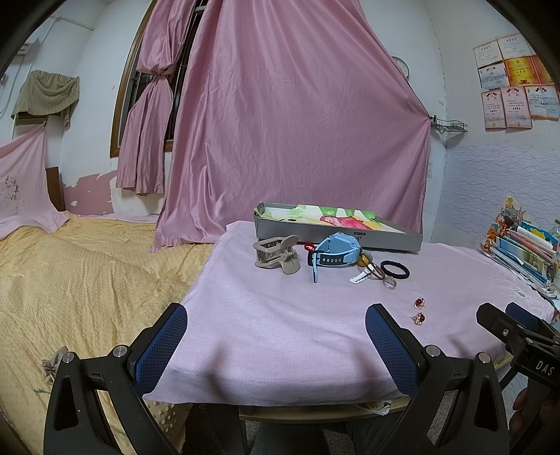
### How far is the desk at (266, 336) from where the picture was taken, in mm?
About 167 millimeters.

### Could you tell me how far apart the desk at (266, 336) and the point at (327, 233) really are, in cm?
About 23.4 centimeters apart.

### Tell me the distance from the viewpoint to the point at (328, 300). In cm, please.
Roughly 22.4 centimeters from the viewpoint.

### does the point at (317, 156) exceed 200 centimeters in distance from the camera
Nope

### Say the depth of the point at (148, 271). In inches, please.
I'd say 29.2 inches.

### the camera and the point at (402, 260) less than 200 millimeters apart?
Nope

